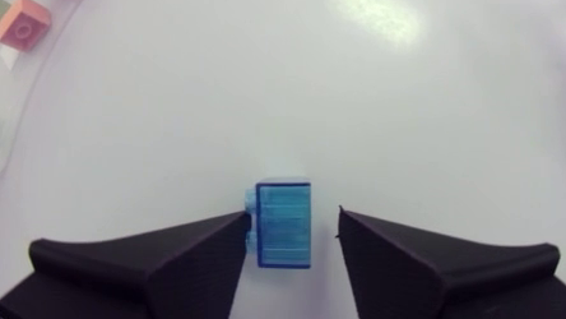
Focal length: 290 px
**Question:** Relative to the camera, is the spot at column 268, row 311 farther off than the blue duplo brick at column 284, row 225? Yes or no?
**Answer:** yes

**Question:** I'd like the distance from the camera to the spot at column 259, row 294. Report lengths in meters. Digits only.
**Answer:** 0.130

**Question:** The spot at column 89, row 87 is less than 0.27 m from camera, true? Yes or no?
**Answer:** yes

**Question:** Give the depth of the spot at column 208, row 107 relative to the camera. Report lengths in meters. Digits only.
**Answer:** 0.132

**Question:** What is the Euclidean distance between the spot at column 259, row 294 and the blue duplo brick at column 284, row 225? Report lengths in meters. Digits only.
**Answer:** 0.049

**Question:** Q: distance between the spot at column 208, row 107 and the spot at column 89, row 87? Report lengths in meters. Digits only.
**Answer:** 0.079

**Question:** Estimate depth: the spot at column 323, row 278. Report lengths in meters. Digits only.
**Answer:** 0.128

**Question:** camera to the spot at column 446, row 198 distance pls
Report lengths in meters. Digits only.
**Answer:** 0.124

